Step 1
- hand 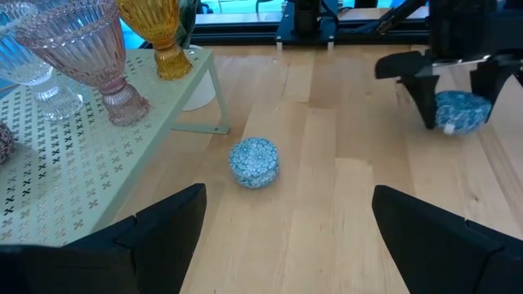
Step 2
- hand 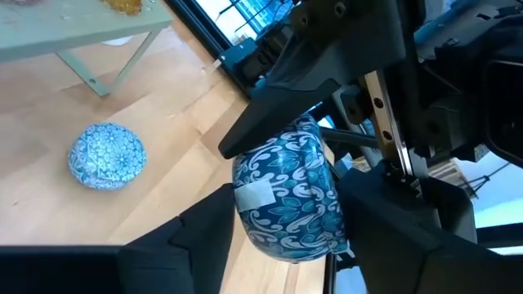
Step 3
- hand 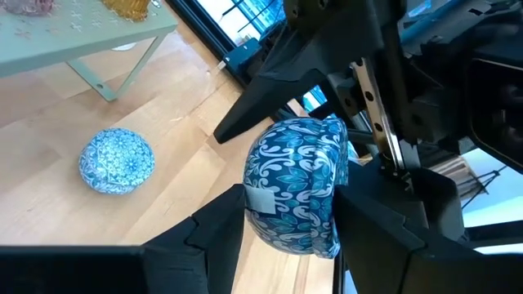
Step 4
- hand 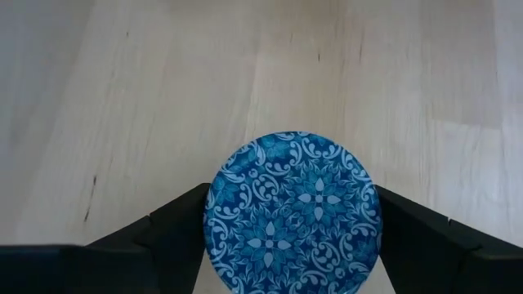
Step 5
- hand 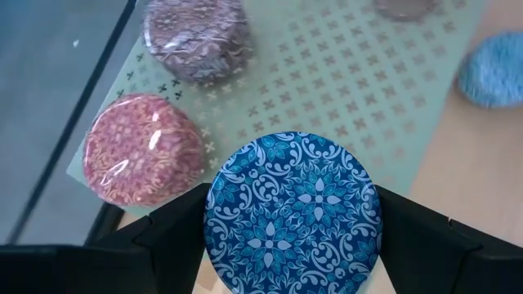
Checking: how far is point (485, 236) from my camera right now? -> That's 0.065 m.
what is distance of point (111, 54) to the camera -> Depth: 1.455 m.
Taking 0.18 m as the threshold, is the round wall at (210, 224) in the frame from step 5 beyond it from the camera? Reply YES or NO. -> NO
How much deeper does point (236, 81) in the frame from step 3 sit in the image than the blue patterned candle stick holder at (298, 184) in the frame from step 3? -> 0.443 m, approximately.
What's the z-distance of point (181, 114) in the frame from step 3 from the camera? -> Its depth is about 0.390 m.
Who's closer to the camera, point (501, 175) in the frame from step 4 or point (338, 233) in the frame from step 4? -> The nearer one is point (338, 233) in the frame from step 4.
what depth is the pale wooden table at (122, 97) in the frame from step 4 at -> The camera is 0.134 m from the pale wooden table at (122, 97) in the frame from step 4.
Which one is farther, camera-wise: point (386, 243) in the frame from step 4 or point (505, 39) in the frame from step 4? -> point (505, 39) in the frame from step 4
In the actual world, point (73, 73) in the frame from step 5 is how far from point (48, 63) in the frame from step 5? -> Just about 0.227 m.
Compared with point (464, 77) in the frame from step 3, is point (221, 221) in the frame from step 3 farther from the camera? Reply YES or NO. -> NO
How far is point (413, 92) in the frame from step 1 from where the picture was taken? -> I'd estimate 0.346 m.
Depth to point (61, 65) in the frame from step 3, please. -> That's 0.290 m.
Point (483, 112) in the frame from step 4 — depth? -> Roughly 0.148 m from the viewpoint.
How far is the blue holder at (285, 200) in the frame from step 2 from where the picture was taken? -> Maybe 0.096 m.
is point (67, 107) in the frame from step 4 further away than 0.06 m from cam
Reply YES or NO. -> YES
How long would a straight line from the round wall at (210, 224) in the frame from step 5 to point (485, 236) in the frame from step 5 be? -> Estimated: 0.076 m.
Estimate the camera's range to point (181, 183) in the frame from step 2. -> Around 0.337 m.
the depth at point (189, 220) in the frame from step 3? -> It's about 0.071 m away.
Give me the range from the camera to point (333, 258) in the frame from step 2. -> 0.518 m.
